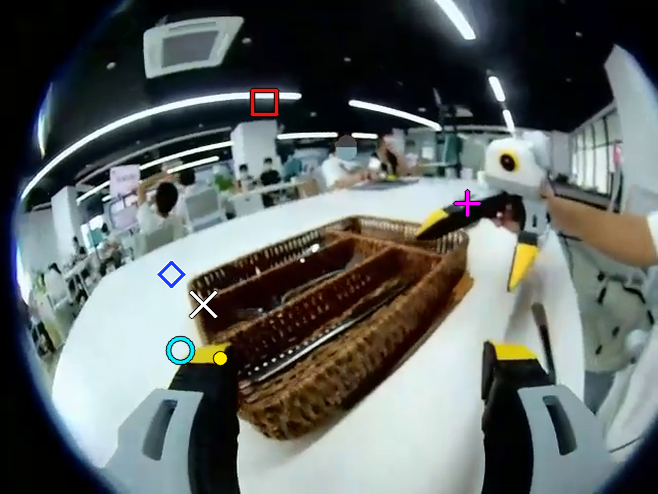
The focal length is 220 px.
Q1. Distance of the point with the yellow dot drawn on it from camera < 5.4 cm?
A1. No

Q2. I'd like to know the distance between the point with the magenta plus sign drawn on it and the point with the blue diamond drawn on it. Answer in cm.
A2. Roughly 62.8 cm

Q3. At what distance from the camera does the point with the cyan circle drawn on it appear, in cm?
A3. Roughly 18.8 cm

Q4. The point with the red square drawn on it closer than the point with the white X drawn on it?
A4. No

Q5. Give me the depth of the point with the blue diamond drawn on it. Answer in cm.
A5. Roughly 40.9 cm

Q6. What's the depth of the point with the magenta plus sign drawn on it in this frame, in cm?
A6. Roughly 23.6 cm

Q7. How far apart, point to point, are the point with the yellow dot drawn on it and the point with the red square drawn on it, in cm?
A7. Roughly 449.9 cm

